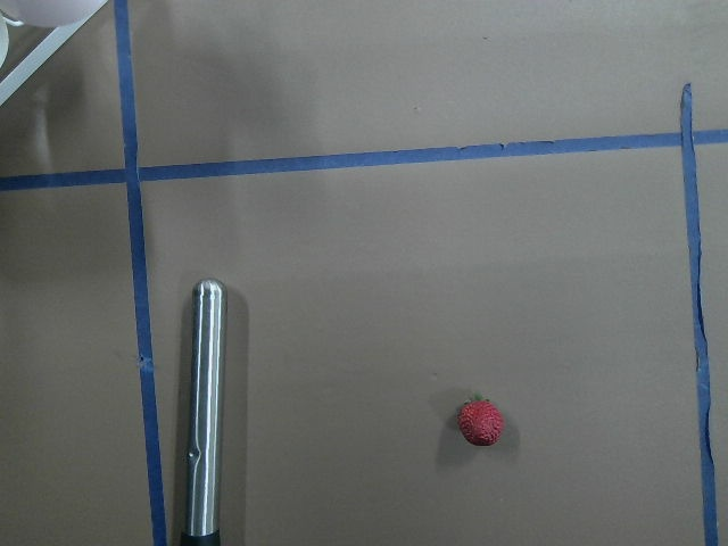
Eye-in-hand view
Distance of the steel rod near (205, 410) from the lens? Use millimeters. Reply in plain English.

359 mm from the camera.

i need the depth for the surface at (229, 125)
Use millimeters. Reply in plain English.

The camera is 376 mm from the surface at (229, 125).

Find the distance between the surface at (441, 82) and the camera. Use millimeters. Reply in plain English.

Roughly 377 mm from the viewpoint.

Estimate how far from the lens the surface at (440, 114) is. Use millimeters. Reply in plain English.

It's roughly 377 mm from the lens.

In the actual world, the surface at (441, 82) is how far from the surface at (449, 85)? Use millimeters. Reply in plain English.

approx 6 mm

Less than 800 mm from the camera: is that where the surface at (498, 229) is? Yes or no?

Yes.

